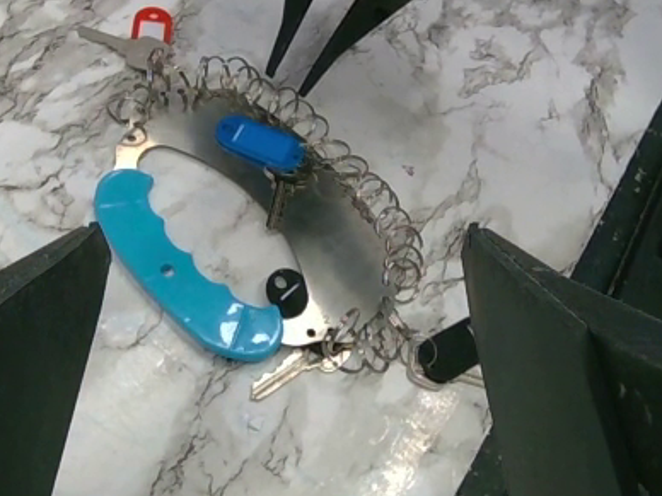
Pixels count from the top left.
gripper advance needed to reach the blue-tagged key near (267, 145): 6.1 inches
the red-tagged key near (154, 21) offset from the gripper tips along pointing direction: 9.3 inches
the red-tagged key near (154, 21) horizontal side vs hand: left
the blue-tagged key near (267, 145) horizontal side vs hand: left
